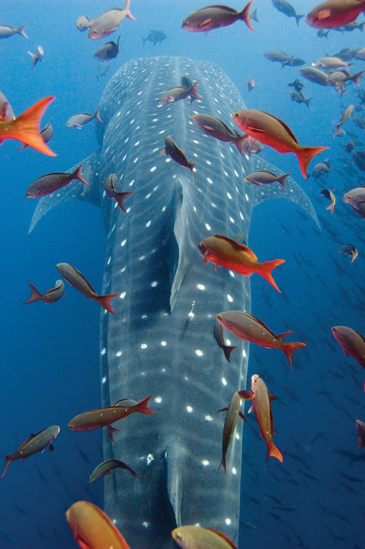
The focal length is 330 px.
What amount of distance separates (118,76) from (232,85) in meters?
3.23

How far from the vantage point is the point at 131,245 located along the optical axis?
3.89 metres

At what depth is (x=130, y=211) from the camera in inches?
167

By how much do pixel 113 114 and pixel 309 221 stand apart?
8691 mm

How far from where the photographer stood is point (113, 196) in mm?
3459

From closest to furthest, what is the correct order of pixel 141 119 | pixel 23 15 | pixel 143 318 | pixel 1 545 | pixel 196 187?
pixel 143 318, pixel 196 187, pixel 141 119, pixel 1 545, pixel 23 15

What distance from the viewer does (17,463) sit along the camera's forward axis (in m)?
9.77

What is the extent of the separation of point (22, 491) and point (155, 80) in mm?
10848

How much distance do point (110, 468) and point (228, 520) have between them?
39.2 inches

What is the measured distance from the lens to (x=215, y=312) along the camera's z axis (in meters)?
3.36

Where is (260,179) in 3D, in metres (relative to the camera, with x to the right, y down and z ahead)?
(0.95, -1.15, 4.02)

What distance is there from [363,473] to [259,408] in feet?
23.8

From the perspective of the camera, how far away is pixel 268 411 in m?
1.96

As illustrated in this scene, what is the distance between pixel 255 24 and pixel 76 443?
217 feet

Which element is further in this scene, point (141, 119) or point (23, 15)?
point (23, 15)

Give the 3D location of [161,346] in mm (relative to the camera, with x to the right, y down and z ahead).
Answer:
(-191, 666, 3049)

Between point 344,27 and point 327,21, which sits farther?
point 344,27

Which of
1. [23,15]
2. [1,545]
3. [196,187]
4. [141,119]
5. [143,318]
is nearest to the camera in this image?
[143,318]

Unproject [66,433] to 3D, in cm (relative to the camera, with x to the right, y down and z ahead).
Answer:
(-327, 448, 930)

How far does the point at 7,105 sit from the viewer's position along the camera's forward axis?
2947mm

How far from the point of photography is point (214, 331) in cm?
281

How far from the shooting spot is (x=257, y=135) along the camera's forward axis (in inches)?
92.0

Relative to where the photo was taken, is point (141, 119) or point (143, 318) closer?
point (143, 318)
